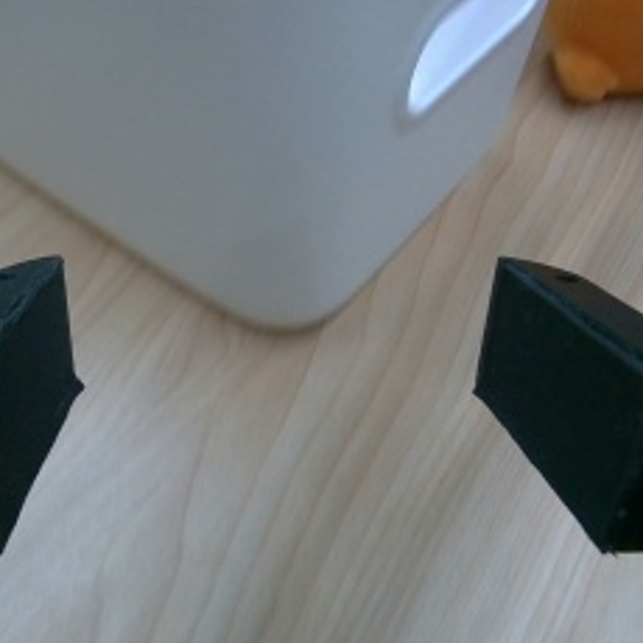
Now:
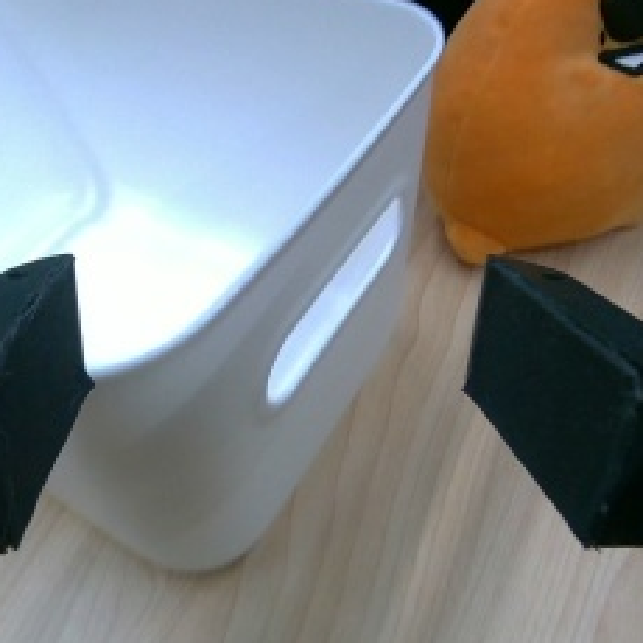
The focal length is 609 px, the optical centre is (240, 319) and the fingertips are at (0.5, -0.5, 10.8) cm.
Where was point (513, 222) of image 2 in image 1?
[636, 48]
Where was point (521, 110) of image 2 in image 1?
out of view
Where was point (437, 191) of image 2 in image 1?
[558, 10]
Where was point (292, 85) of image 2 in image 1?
out of view
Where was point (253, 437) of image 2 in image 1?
[388, 141]
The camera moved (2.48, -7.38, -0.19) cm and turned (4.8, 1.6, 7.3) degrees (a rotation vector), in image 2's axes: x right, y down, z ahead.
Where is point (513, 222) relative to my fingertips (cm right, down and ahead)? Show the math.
In image 1: (636, 48)
Lens distortion: small
With the camera's turn undone = (636, 48) rotated by (-4.8, -1.6, -7.3) degrees = (567, 67)
Shift in y = 67 - 222 = -155 px
Pixels from centre = 67 - 319 = -252 px
Depth = (focal length * move down - pixels from centre * move ahead) / shift = (609 * (-7.38) - (-252) * (-0.19)) / (-155) = (-4494.42 - 47.88) / (-155) = -4542.3 / (-155) = 29.3 cm
Right of the camera = (x - centre x) * depth / focal length = (513 - 240) * 29.3 / 609 = 13.1 cm
Down from the camera = (y - centre y) * depth / focal length = (222 - 319) * 29.3 / 609 = -4.7 cm
From the fingertips = (right, down, depth) - fingertips = (13.1, -4.7, 29.3) - (0.5, -0.5, 10.8) = (12.6, -4.2, 18.5) cm
Would the fingertips close on that exact spot? no
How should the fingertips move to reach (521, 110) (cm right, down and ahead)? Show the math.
In image 1: out of view, so can't triangulate
Depth by eye ≈ 25.9 cm
Right of the camera = (x - centre x) * depth / focal length = (521 - 240) * 25.9 / 609 = 12.0 cm
Down from the camera = (y - centre y) * depth / focal length = (110 - 319) * 25.9 / 609 = -8.9 cm
From the fingertips = (right, down, depth) - fingertips = (12.0, -8.9, 25.9) - (0.5, -0.5, 10.8) = (11.5, -8.4, 15.1) cm
Would the fingertips close on that exact spot? no
